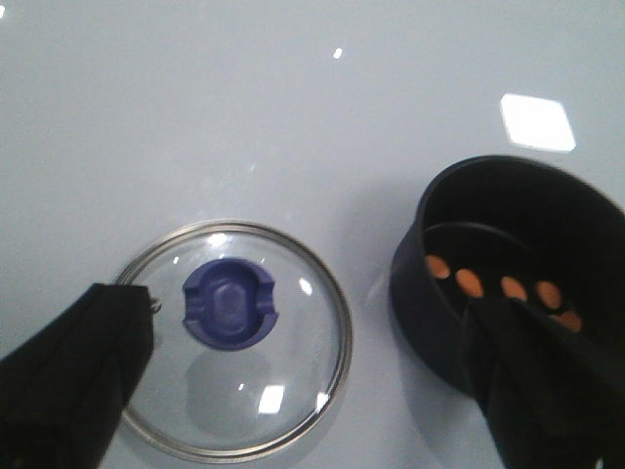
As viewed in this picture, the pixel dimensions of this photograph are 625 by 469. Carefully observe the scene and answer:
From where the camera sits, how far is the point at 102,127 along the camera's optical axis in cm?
41.6

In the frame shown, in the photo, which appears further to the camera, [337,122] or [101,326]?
[337,122]

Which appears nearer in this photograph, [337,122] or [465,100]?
[337,122]

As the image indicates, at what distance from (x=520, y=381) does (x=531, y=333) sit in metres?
0.014

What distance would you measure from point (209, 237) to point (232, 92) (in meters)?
0.163

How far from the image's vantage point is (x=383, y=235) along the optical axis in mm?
405

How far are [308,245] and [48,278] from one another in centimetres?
18.9

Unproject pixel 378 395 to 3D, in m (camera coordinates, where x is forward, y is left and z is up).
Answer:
(0.335, -0.045, -0.127)

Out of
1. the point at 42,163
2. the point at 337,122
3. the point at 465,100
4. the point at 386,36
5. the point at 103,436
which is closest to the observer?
the point at 103,436

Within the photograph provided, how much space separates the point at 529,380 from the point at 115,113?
422 mm

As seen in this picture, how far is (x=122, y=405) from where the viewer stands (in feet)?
0.286

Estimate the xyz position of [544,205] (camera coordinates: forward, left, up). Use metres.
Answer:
(0.372, -0.178, 0.006)

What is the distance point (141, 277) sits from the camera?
1.150ft

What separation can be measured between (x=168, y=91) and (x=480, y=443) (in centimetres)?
38.9

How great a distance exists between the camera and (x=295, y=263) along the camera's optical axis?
1.236ft

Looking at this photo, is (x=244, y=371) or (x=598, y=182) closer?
(x=244, y=371)

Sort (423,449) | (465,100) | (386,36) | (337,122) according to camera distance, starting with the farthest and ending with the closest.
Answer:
(386,36) → (465,100) → (337,122) → (423,449)

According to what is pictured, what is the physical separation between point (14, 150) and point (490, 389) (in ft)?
1.359

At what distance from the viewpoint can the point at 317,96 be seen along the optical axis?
0.483 m

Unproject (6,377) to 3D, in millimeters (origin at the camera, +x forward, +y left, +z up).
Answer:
(74, 47, -25)

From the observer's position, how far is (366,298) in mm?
372

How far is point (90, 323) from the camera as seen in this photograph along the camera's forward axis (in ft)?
0.292

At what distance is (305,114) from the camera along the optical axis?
0.466 meters
